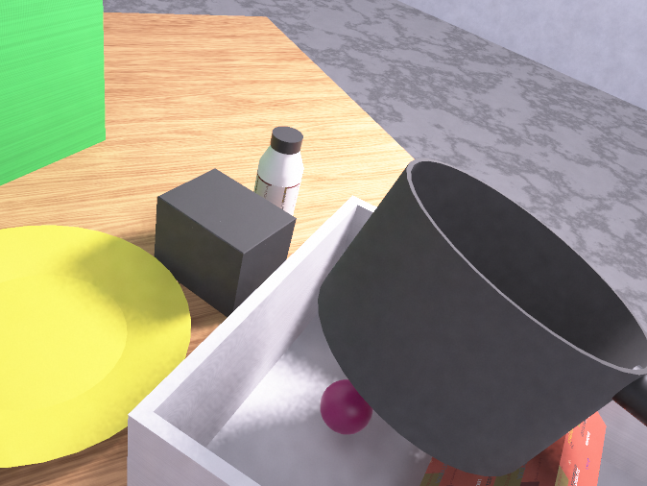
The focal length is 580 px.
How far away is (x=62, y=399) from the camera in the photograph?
0.405m

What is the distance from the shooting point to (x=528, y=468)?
1.150 feet

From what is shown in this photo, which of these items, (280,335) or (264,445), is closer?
(264,445)

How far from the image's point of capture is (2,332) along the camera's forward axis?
43.5cm

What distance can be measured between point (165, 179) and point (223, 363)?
1.124ft

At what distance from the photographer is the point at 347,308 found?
1.046 feet

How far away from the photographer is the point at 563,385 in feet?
0.895

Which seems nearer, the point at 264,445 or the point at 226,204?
the point at 264,445

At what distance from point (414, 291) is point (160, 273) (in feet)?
0.944

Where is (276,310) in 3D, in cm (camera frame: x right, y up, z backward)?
(-3.3, -4.7, -40.2)

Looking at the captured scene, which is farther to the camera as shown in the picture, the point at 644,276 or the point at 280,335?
the point at 644,276

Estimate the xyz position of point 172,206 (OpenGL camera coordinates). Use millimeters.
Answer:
(-127, 31, -479)

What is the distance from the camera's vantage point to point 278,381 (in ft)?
1.513

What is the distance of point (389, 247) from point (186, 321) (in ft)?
0.750

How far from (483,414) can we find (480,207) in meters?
0.169

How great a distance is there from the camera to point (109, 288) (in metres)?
0.492

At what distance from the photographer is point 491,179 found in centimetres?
210.8
